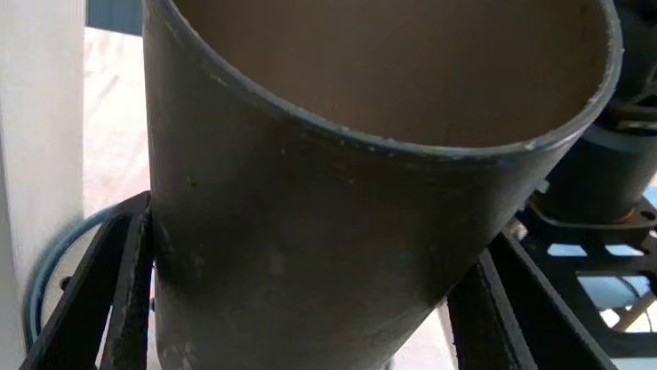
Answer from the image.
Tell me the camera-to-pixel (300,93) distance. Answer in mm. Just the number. 160
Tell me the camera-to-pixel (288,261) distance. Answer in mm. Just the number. 101
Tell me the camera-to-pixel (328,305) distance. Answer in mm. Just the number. 111
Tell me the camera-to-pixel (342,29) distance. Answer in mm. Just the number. 152
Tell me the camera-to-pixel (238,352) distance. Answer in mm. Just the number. 130
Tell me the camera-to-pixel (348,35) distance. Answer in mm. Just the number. 152
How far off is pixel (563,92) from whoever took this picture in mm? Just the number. 117
